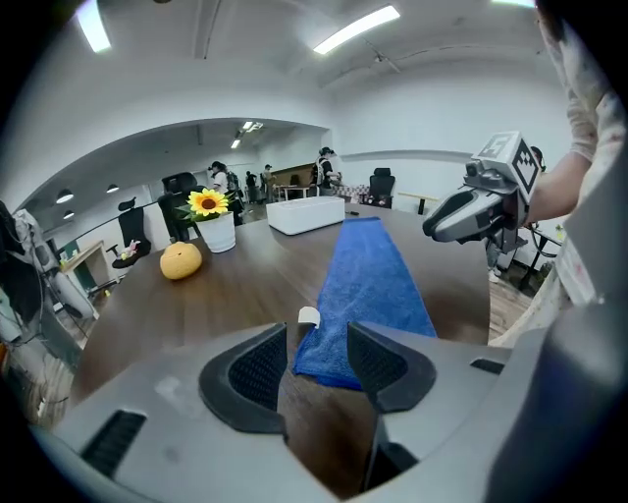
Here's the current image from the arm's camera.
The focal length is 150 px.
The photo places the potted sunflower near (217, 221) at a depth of 33.0 centimetres.
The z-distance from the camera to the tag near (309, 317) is 16.5 centimetres.
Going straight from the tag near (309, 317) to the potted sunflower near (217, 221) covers 33.2 centimetres.
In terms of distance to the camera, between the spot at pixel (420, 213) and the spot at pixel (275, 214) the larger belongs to the spot at pixel (420, 213).
